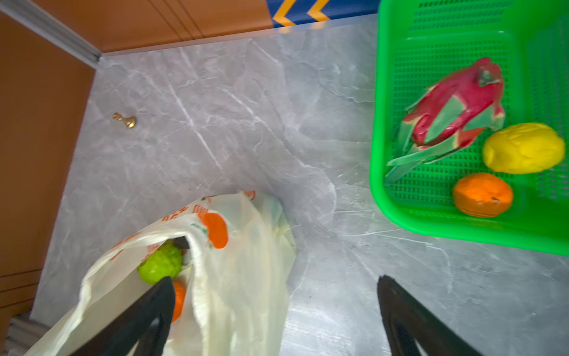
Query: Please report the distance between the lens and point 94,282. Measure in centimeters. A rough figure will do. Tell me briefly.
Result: Close to 20 centimeters.
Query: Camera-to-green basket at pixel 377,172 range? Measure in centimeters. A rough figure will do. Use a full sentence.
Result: The camera is 27 centimeters from the green basket at pixel 377,172.
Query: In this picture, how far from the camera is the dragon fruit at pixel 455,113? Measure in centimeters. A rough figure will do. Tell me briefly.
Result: Around 26 centimeters.
